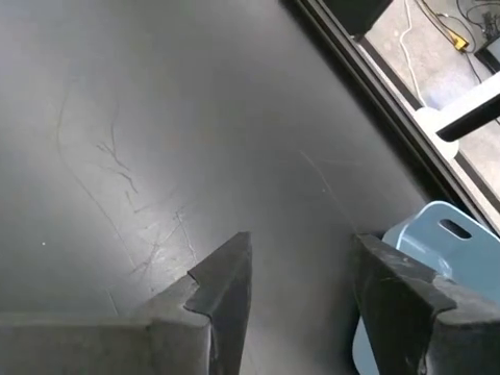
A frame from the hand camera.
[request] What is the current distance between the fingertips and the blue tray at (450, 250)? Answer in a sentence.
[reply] The blue tray at (450, 250) is 269 millimetres away.
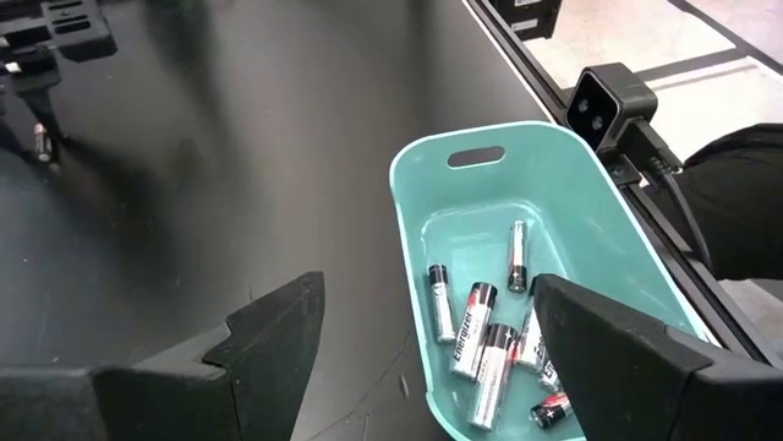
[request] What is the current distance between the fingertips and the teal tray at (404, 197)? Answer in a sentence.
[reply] The teal tray at (404, 197) is 123 millimetres away.
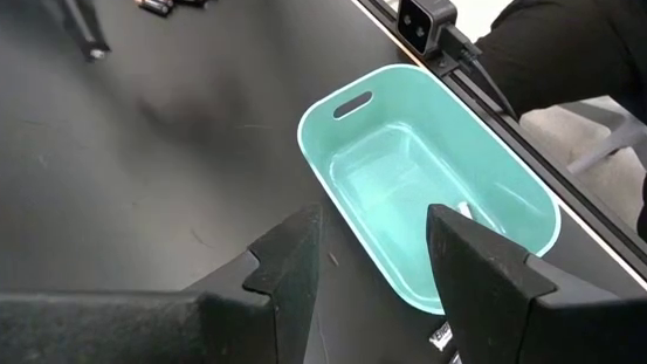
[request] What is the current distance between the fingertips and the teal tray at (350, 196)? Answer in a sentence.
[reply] The teal tray at (350, 196) is 178 millimetres away.
